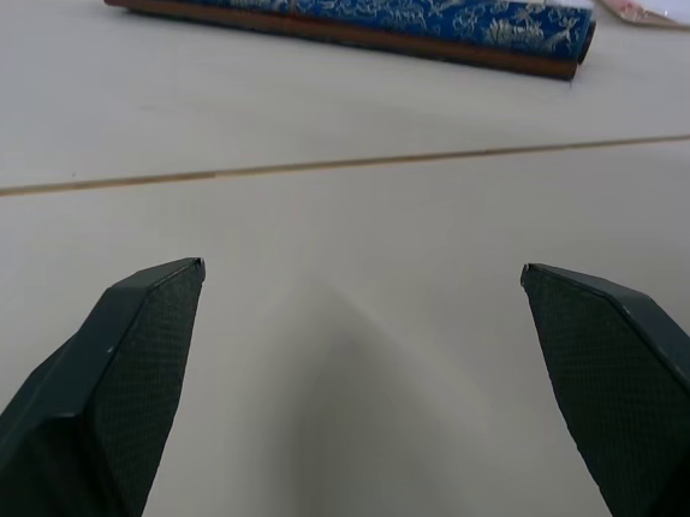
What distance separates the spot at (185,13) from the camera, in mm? Approx. 409 millimetres
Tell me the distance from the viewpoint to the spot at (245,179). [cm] Approx. 20.8 centimetres
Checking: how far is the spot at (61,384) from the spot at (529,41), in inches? Approx. 13.7 inches
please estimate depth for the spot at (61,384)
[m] Approx. 0.057 metres
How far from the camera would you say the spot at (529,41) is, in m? Approx. 0.321 metres
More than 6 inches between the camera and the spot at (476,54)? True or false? True
